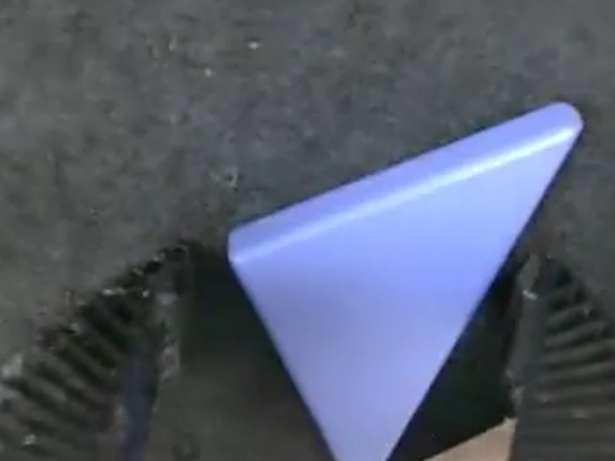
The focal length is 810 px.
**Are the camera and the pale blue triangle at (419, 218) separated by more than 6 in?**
No

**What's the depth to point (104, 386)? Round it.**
4 in

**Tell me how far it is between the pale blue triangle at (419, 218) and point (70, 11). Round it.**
2 in

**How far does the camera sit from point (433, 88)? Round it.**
4 in

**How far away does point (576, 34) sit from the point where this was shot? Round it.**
4 in

